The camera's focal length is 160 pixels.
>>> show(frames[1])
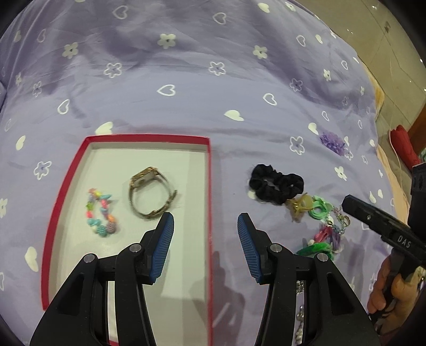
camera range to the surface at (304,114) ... 36.8 centimetres
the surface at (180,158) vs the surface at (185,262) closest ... The surface at (185,262)
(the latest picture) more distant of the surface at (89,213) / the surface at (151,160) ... The surface at (151,160)
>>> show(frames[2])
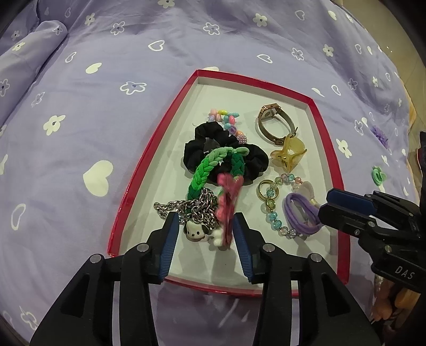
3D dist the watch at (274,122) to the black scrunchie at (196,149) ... 13.4 centimetres
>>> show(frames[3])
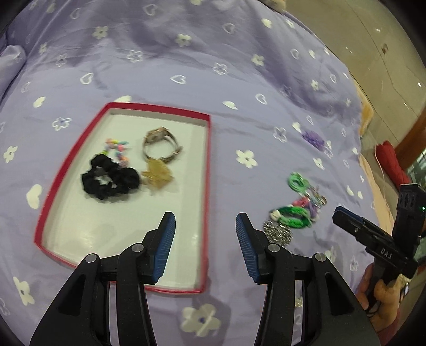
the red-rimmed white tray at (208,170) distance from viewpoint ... 22.3 centimetres
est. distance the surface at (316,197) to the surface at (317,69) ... 50.7 centimetres
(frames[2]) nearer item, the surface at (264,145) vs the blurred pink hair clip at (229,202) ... The blurred pink hair clip at (229,202)
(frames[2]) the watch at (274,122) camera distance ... 21.7 centimetres
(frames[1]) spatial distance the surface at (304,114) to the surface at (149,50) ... 42.2 centimetres
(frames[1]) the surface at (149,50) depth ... 27.6 centimetres
